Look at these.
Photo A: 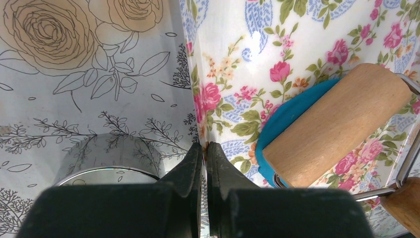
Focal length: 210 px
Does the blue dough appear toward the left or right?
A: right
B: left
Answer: A
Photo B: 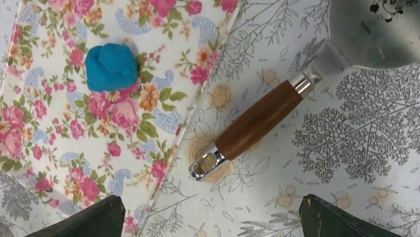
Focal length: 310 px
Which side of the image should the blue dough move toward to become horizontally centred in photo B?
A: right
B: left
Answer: A
